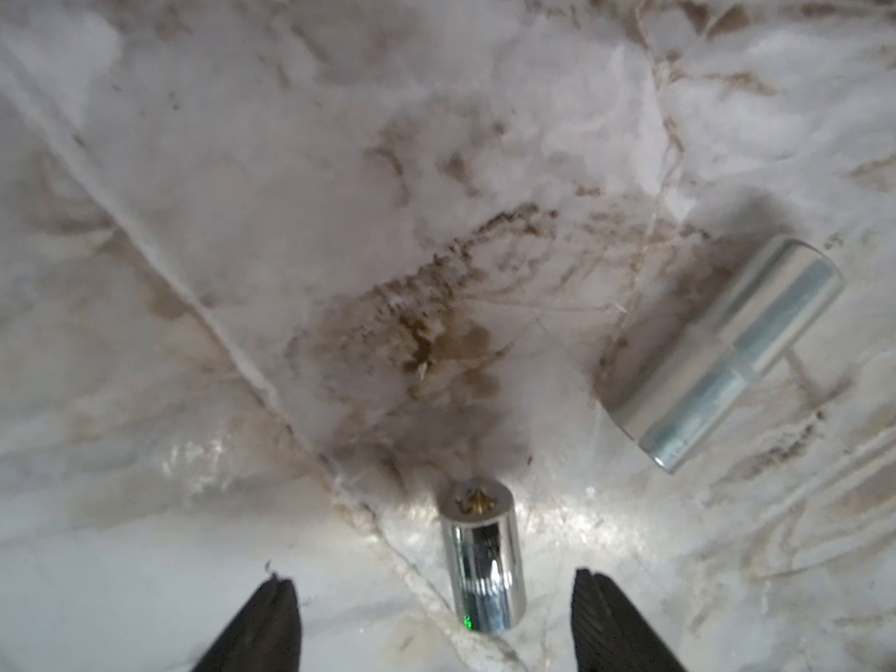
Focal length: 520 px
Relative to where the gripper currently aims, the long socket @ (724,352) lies 5.5 cm to the right and 3.6 cm up.
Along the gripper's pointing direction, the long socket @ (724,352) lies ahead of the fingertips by 2.3 cm.
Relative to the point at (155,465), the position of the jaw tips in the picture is lower.
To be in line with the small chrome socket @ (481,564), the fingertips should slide 0.8 cm to the right.
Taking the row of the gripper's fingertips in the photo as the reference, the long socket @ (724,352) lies above it.
